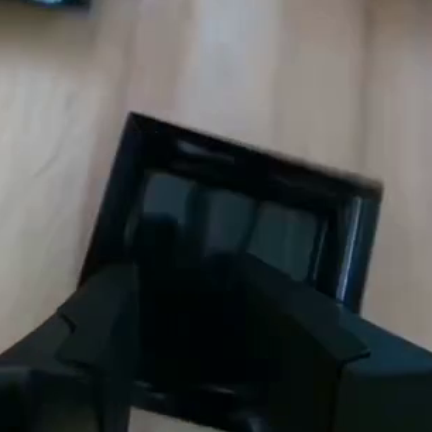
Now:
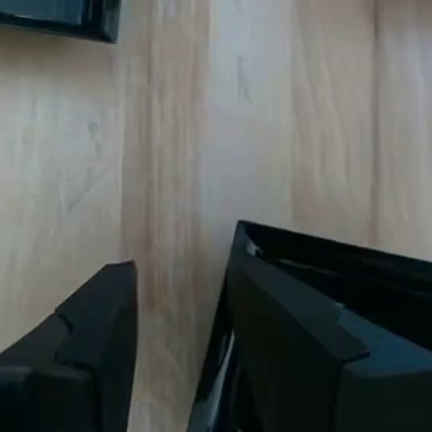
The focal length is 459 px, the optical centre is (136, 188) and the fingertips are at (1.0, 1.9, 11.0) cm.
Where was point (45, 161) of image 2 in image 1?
[21, 128]
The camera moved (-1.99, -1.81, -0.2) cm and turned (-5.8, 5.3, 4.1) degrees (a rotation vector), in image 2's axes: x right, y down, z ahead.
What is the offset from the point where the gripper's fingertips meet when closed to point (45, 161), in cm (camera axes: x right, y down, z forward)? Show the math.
Same point in image 1: (21, 128)
Lens distortion: small
Corrected for the turn = (21, 128) rotated by (5.8, -5.3, -4.1) degrees = (-34, 88)
Parallax in x = -34 - 45 = -79 px
Pixels from centre = -34 - 136 = -170 px
Depth = (focal length · move right - pixels from centre · move ahead) / parallax = (459 · (-1.99) - (-170) · (-0.2)) / (-79) = (-913.41 - 34) / (-79) = -947.41 / (-79) = 12.0 cm
Right of the camera = (x - centre x) · depth / focal length = (45 - 136) · 12.0 / 459 = -2.4 cm
Down from the camera = (y - centre y) · depth / focal length = (161 - 188) · 12.0 / 459 = -0.7 cm
Offset = (right, down, depth) - fingertips = (-2.4, -0.7, 12.0) - (1.0, 1.9, 11.0) = (-3.4, -2.6, 1.0) cm
Between the fingers? no
